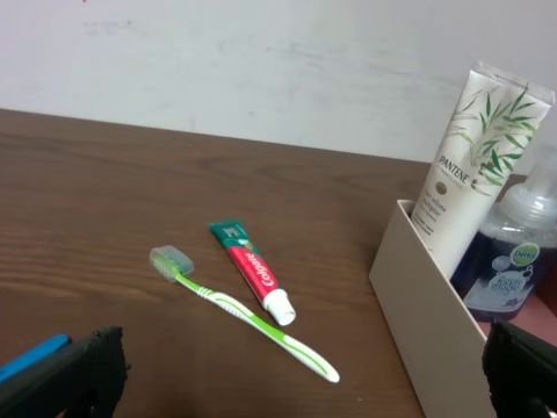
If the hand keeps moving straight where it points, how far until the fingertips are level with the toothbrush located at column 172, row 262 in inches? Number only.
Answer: 7.9
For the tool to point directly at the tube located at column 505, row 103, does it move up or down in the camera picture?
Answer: up
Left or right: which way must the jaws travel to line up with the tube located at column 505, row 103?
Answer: right
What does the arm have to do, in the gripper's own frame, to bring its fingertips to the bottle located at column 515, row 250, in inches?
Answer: 6.9 to the right; 3.5 down; 7.3 forward
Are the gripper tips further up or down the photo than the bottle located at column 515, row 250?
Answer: down
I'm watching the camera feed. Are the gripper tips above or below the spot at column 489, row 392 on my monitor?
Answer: above
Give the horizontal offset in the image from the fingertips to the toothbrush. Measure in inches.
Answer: 4.3 to the left
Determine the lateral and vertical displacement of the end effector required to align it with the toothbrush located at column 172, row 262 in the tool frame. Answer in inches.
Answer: 4.3 to the left; 4.4 down
